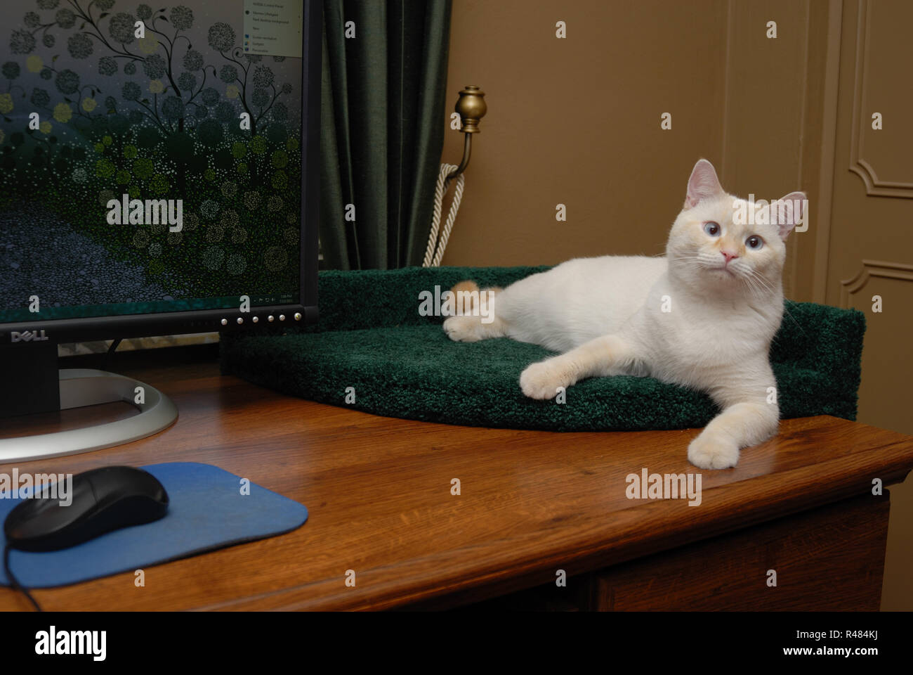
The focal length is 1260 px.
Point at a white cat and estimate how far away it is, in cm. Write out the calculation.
Pixel: (666, 316)
Opposite edges: (452, 337), (781, 299)
Size in pixels = sqrt((781 - 452)**2 + (337 - 299)**2) = 331 px
Real size ~ 37.0 cm
Depth = focal length * real size / size in pixels = 1260 * 37.0 / 331 = 140.8 cm
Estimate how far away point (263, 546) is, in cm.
111.9
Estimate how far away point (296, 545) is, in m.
1.121
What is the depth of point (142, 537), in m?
1.118
